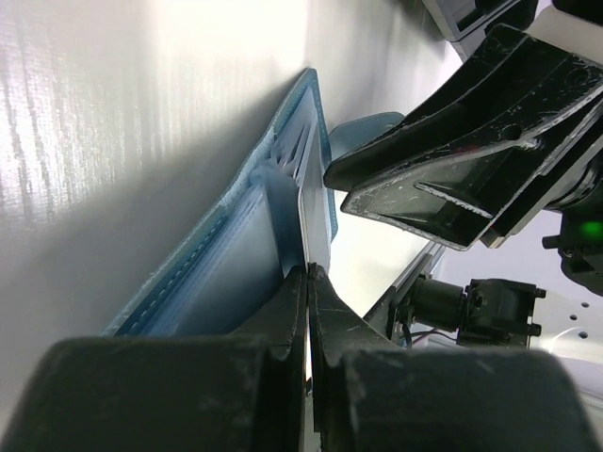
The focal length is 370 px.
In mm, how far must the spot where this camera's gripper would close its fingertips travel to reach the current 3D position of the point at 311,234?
17

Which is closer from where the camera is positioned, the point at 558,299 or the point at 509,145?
the point at 509,145

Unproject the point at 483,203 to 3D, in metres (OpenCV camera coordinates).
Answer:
(0.089, -0.011, 0.184)

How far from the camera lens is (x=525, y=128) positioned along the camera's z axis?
15.6 cm

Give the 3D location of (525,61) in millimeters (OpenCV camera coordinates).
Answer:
(109, -82, 182)

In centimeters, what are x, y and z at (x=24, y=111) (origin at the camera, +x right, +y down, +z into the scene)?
(-5.8, -2.4, 7.5)

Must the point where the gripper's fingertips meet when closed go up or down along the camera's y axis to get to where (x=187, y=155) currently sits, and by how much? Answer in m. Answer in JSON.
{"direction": "up", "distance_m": 0.041}

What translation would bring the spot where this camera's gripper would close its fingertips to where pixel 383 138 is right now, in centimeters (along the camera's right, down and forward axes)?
(3.7, -6.2, 3.1)

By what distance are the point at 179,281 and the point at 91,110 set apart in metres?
0.048

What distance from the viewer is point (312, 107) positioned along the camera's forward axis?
16.7 cm

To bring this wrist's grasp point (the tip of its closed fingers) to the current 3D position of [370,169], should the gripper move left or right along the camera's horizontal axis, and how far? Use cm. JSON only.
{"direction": "right", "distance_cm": 3.2}

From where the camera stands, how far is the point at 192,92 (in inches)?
4.42

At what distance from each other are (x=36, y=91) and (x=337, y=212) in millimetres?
175

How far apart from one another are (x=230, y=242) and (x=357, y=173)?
94 mm

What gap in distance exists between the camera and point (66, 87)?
81mm

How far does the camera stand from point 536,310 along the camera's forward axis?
16.12 inches

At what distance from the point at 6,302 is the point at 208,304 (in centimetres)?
4.7

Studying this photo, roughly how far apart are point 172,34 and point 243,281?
0.076m

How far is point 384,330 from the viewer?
0.424 m

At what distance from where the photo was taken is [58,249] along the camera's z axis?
0.087 metres

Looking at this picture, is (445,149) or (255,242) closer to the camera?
(255,242)

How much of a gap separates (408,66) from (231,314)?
0.259 meters

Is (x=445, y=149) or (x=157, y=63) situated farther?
(x=445, y=149)

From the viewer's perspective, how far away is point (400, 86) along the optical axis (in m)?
0.288

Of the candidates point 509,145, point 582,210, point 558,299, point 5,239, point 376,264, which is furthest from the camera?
point 558,299

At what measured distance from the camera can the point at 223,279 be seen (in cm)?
11.2

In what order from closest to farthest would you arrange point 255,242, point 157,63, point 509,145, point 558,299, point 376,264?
1. point 157,63
2. point 255,242
3. point 509,145
4. point 376,264
5. point 558,299
